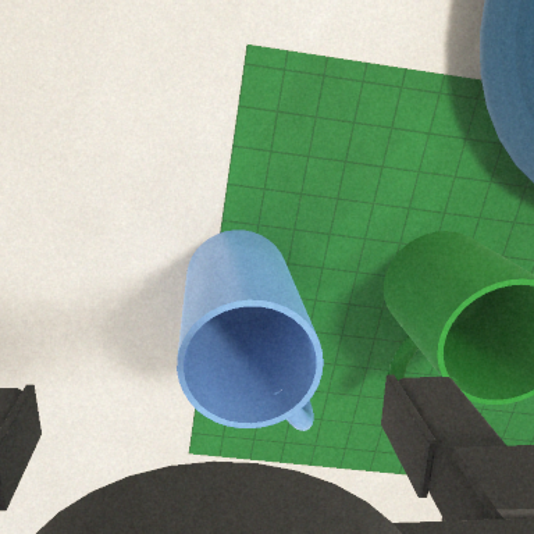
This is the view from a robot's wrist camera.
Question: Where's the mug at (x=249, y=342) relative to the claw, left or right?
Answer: right

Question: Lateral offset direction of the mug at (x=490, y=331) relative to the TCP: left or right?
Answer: right

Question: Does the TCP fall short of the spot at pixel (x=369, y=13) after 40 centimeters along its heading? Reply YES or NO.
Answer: NO

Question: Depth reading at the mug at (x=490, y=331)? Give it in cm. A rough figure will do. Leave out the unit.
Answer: 32

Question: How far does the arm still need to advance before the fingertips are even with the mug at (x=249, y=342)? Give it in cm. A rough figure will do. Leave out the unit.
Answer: 18

